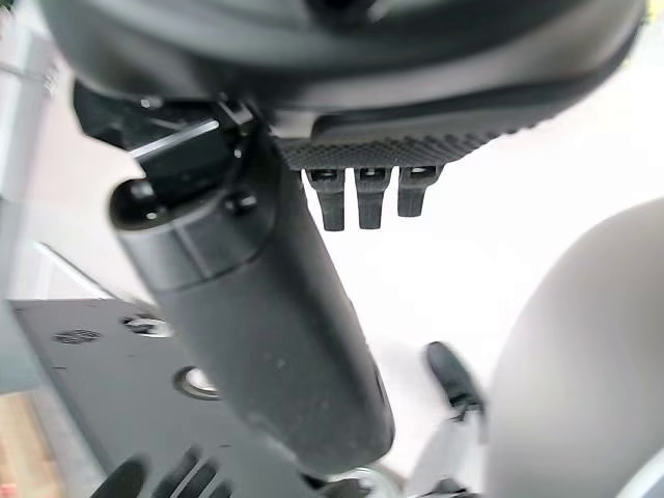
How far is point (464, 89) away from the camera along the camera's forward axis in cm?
5.3

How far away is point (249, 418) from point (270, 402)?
13mm

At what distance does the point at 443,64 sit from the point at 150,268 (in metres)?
0.087

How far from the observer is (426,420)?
2.005 ft

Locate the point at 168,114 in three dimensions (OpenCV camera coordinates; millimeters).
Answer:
(-42, -38, 82)

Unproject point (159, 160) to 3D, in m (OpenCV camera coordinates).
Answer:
(-0.047, -0.027, 0.085)

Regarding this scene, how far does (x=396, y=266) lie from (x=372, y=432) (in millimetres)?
549

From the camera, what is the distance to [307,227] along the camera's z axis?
0.107 meters

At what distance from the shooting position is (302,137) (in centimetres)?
6.8

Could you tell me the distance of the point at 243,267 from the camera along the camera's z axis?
95 mm

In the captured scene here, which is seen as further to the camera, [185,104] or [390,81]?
[185,104]

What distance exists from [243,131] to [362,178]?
0.057m

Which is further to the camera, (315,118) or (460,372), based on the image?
(460,372)

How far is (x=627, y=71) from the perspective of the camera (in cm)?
47.6

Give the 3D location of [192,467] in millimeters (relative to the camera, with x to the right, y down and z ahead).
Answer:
(-127, 193, 288)

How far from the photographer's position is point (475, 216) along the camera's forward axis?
598 millimetres

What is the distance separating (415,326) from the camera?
64.8cm

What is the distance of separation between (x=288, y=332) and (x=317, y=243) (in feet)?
0.111

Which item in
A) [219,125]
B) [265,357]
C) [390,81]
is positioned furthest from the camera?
[265,357]

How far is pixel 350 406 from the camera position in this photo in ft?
0.445

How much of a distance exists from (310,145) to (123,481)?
0.882 ft

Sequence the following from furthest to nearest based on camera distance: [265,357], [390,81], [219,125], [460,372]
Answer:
[460,372] > [265,357] > [219,125] > [390,81]

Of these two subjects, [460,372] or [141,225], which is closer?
[141,225]
